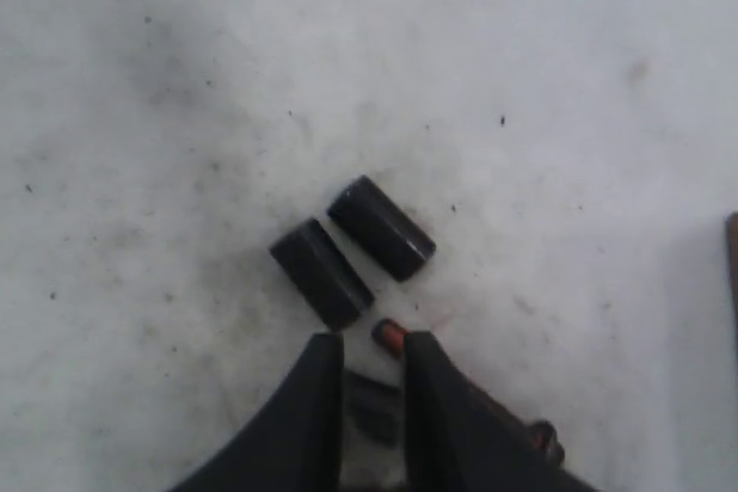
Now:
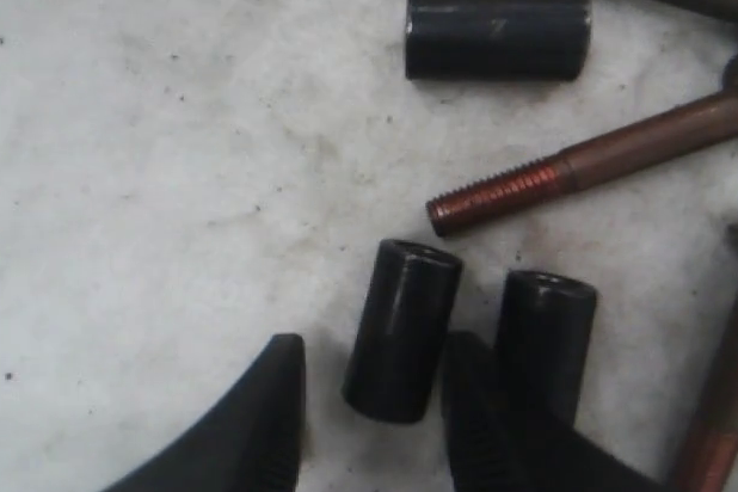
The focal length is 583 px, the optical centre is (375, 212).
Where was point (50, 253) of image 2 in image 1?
[35, 456]
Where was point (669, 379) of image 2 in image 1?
out of view
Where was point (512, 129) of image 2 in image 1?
[379, 462]
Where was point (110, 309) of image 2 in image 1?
out of view
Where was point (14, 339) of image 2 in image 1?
out of view
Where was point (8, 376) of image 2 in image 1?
out of view
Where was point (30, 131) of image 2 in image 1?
[55, 367]
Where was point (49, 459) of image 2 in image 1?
out of view
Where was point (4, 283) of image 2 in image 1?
out of view
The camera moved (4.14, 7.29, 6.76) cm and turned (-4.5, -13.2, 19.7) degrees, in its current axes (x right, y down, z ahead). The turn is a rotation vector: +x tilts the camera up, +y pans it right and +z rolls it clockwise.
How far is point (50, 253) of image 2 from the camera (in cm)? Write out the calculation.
Match in image 1: (35, 456)
Lens distortion: small
Without the rotation = (35, 456) rotated by (4.5, 13.2, -19.7) degrees = (282, 454)
Disparity in x = 282 − 50 = 232 px
Pixels from centre = 282 − 375 = -93 px
Depth = (focal length × move right − pixels from centre × move ahead) ÷ disparity = (583 × 4.14 − (-93) × 6.76) ÷ 232 = (2413.62 − (-628.68)) ÷ 232 = 3042.3 ÷ 232 = 13.1 cm
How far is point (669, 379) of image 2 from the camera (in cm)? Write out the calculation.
Match in image 1: out of view, so can't triangulate
Depth by eye ≈ 12.6 cm
